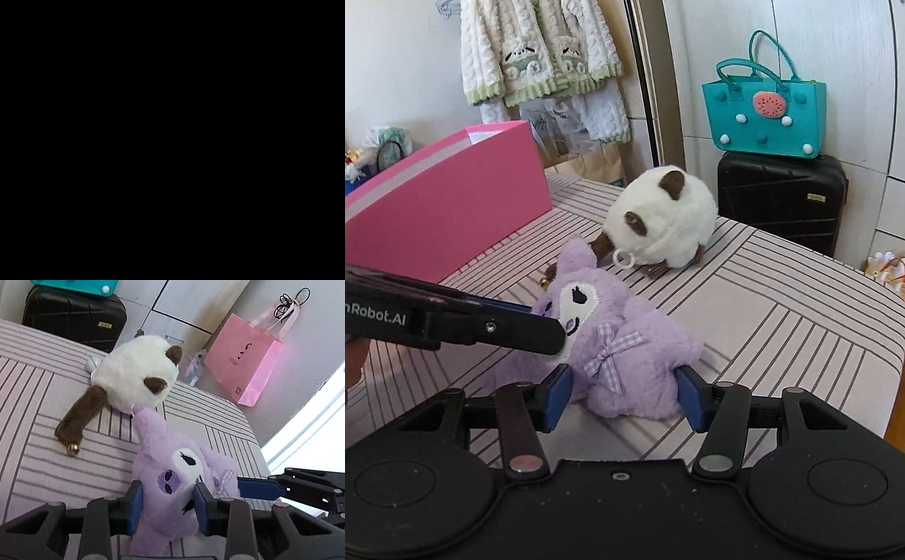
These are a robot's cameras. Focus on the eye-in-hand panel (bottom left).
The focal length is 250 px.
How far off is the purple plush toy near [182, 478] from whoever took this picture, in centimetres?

Around 15.2 cm.

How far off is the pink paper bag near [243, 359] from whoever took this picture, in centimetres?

Around 86.6 cm.

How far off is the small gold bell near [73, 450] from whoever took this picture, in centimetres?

Around 17.4 cm.

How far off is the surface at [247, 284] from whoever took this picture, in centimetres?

Around 103.6 cm.

